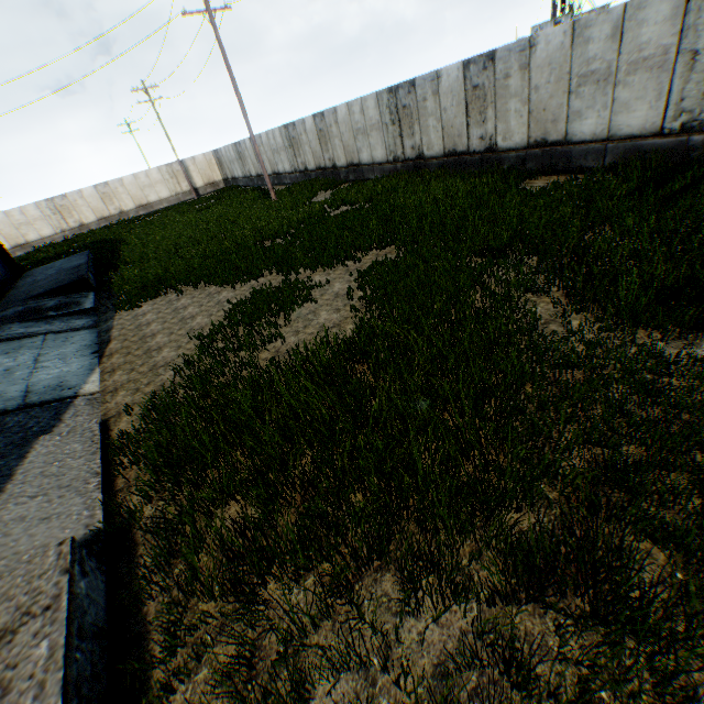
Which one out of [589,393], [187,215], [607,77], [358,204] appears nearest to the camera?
[589,393]

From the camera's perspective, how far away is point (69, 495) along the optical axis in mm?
4344

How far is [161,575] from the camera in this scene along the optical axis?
3459 millimetres

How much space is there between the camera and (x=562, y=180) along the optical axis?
10883 millimetres

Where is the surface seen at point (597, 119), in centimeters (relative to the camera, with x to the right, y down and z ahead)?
(695, -657, 995)

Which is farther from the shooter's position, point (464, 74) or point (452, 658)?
point (464, 74)

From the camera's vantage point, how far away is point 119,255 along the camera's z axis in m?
17.3

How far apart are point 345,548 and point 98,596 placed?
7.30 feet

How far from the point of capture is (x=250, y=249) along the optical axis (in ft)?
39.2

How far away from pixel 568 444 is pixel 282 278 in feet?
24.5

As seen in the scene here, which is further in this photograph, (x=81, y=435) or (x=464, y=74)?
(x=464, y=74)

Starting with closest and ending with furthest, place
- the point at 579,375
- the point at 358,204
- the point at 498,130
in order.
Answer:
the point at 579,375 < the point at 498,130 < the point at 358,204

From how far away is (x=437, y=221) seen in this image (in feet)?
32.2

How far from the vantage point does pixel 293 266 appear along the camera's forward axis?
998 cm

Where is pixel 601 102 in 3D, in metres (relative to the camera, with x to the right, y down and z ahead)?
(6.87, -6.87, 9.71)

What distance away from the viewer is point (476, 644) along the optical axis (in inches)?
89.9

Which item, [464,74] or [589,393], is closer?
[589,393]

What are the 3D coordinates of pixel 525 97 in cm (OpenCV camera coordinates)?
(548, -806, 1114)

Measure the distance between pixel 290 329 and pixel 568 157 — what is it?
10467 millimetres

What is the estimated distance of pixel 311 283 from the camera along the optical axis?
8961mm

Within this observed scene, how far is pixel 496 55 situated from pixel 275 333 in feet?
38.7

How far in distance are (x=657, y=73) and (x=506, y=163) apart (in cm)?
446

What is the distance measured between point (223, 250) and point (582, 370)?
42.0 ft
